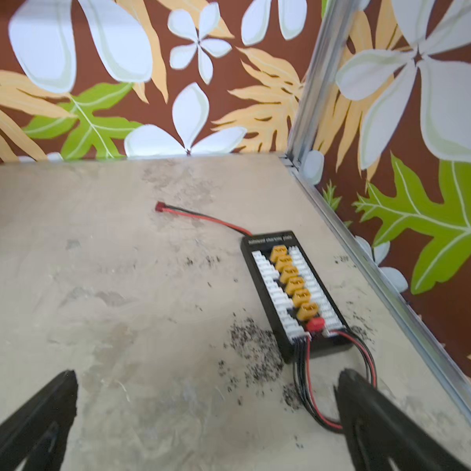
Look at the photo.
The distance from the fingertips to the charging board seen at (294,293) is 7.5 inches.
